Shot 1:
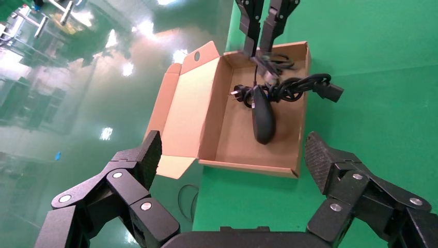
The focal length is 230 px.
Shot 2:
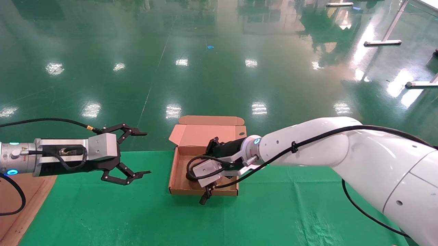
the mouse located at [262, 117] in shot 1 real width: 1.4 inches
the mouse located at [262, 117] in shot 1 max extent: 3.7 inches
